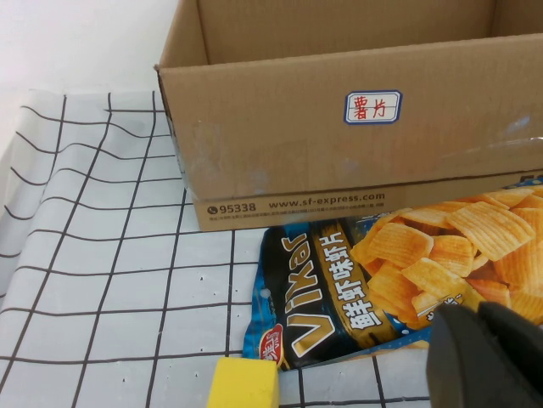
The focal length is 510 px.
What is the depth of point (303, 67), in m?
0.339
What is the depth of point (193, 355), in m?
0.352
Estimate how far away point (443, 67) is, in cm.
34.2
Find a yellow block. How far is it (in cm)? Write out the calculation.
Position in the image: (246, 382)
Edge pixels: (212, 382), (277, 382)
Size in the image = 277 - 212 = 65 px
Real size ≈ 3.8 cm
Distance = focal length · real size / size in the image = 510 · 3.8 / 65 = 29.8 cm
